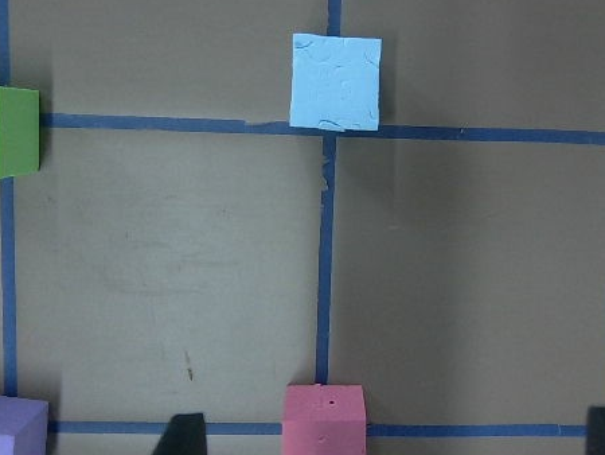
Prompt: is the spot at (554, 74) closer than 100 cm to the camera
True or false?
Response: true

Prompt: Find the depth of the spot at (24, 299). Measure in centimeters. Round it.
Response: Depth: 49 cm.

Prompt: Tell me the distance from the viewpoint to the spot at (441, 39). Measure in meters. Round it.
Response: It's about 0.46 m away.

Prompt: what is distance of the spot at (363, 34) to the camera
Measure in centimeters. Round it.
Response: It's about 46 cm away.

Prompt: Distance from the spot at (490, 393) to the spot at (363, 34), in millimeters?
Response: 300 mm or so.

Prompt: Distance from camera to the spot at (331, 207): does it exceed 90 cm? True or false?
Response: false

